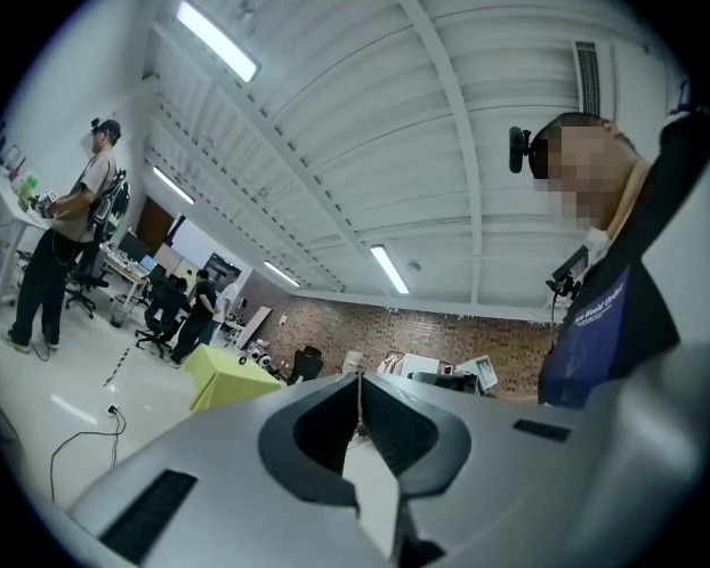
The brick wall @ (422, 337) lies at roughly 288 cm from the camera.
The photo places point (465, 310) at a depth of 270 cm.
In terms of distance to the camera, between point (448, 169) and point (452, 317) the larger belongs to point (452, 317).
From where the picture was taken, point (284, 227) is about 314 cm away.
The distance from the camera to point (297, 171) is 173 cm.
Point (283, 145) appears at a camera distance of 154 cm.
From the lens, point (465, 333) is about 252 cm away.
